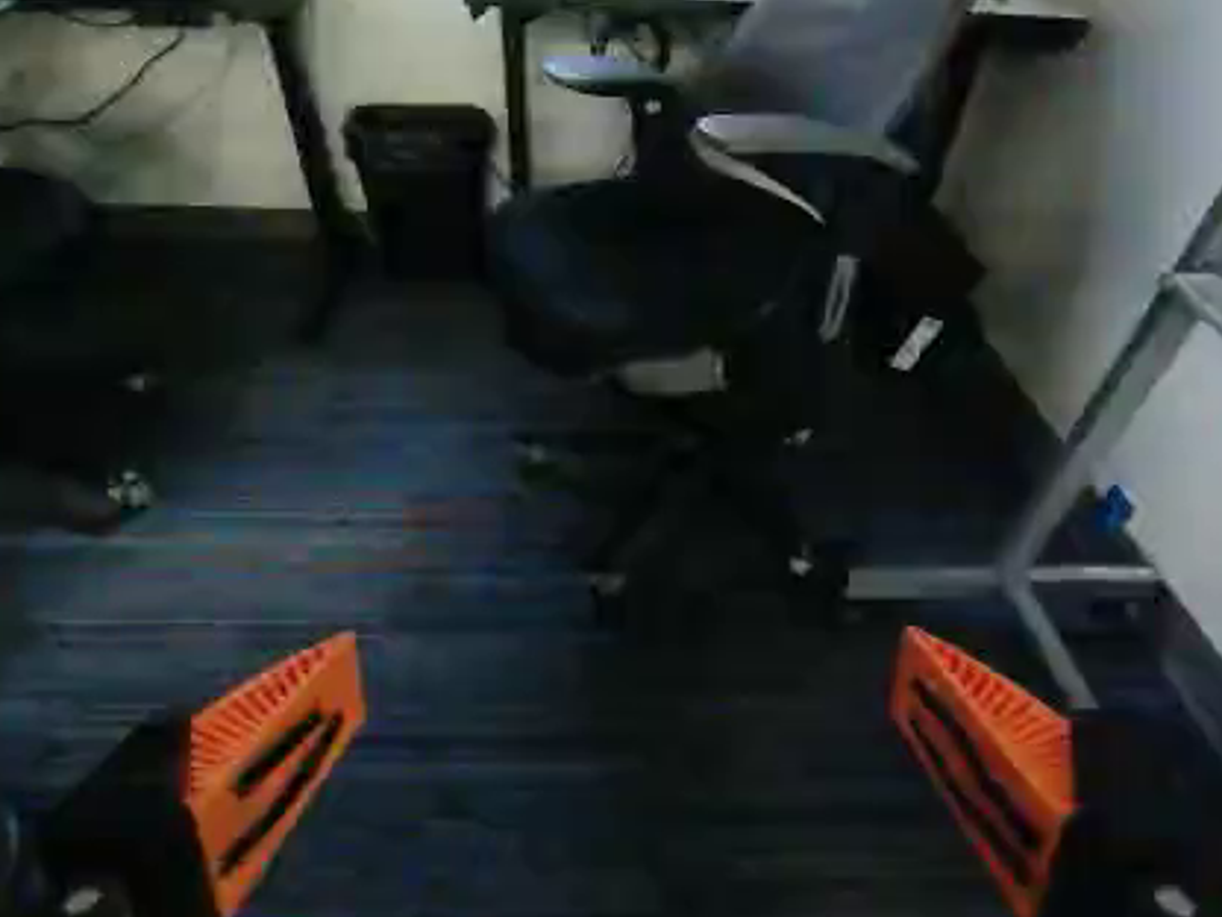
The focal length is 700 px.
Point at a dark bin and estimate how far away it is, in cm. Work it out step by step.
Pixel: (424, 154)
Edge pixels: (365, 192), (486, 192)
Apparent size = 486 - 365 = 121 px
Real size ≈ 31.6 cm
Depth = focal length · real size / apparent size = 700 · 31.6 / 121 = 182.8 cm
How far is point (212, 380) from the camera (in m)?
1.640
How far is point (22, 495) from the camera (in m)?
1.355
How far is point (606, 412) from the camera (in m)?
1.610
